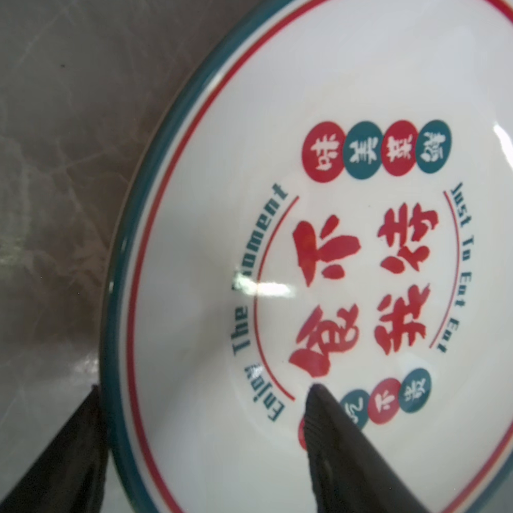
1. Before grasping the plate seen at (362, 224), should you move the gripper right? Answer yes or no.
Yes.
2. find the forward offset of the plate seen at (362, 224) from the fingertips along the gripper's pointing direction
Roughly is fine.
It's 2 inches.
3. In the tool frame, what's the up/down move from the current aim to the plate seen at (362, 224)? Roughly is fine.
That's 1 inch up, gripper frame.
